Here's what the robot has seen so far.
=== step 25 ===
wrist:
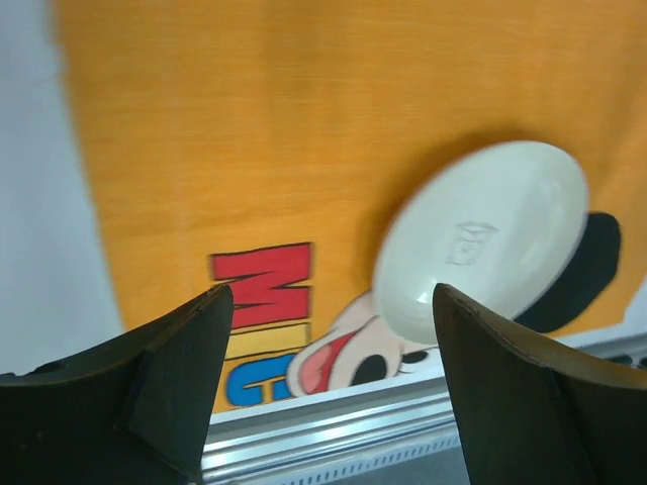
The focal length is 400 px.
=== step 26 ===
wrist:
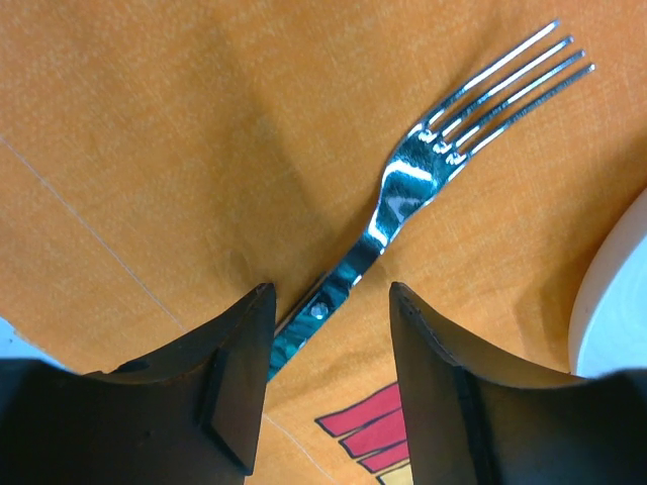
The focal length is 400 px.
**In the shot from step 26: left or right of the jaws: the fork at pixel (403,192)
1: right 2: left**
1

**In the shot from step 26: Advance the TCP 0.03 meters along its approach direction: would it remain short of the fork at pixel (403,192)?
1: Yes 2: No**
2

